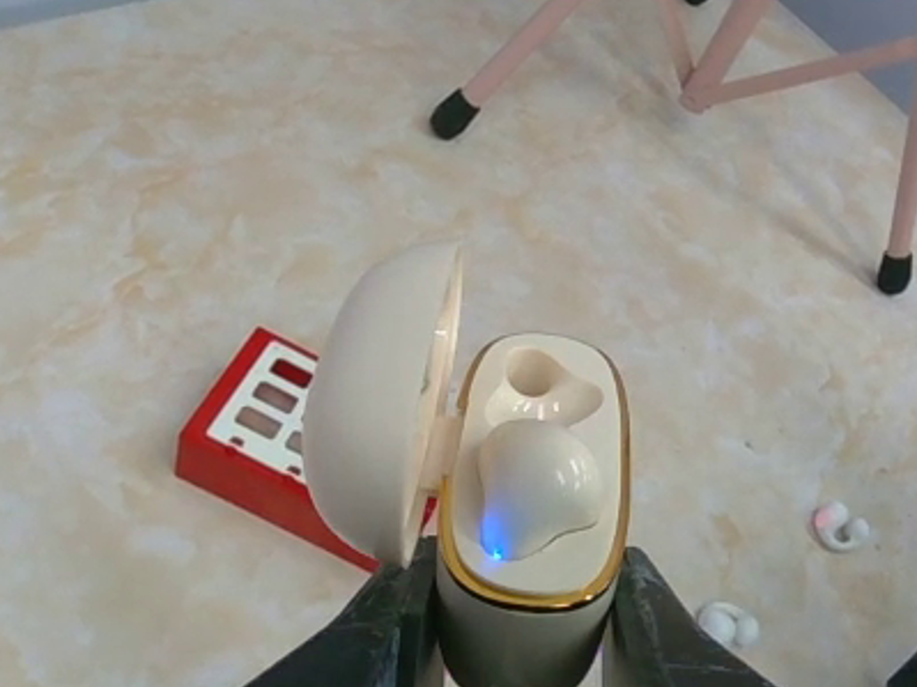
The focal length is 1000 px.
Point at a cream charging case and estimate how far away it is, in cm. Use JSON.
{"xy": [520, 456], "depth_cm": 11.5}
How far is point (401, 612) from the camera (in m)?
0.12
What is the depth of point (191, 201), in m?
0.48
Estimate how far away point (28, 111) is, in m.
0.48
